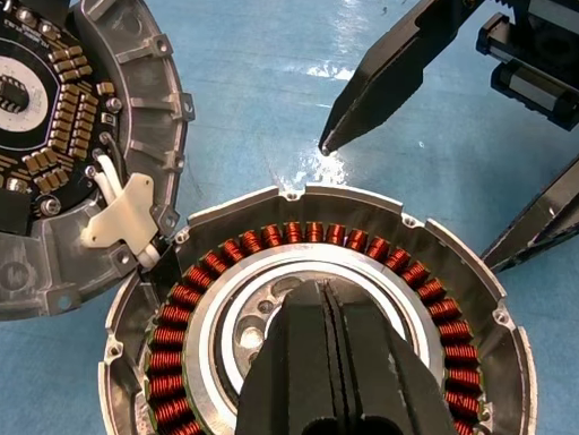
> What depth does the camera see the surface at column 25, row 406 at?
~11.9 centimeters
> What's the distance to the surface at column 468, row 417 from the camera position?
~9.5 centimeters
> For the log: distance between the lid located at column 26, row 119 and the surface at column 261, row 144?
~11.1 centimeters
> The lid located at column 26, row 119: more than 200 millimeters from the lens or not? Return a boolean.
False
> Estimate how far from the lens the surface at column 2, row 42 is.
~9.4 centimeters
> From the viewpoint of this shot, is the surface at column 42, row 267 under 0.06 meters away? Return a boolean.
False
